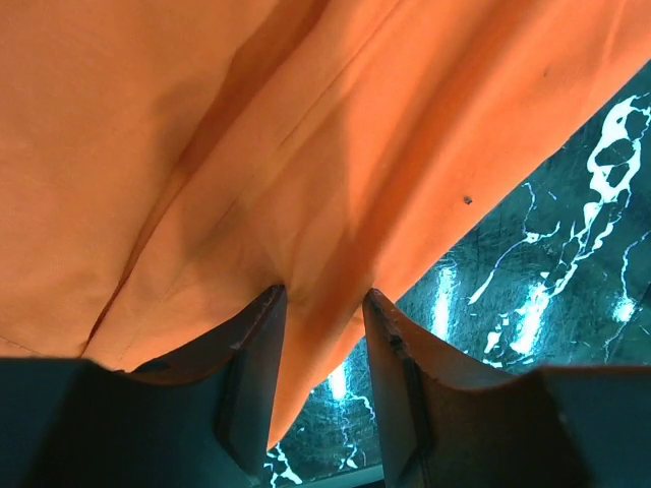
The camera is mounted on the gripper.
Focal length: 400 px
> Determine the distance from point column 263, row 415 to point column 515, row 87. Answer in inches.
Just about 5 inches.
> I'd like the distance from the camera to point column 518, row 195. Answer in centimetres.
Somewhere near 15 centimetres.
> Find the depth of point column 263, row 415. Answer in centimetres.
The depth is 11 centimetres.
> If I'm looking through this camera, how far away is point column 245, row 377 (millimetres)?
Its depth is about 84 millimetres.
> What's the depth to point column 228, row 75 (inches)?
Point column 228, row 75 sits about 4 inches away.
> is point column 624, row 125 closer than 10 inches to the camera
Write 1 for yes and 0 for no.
1
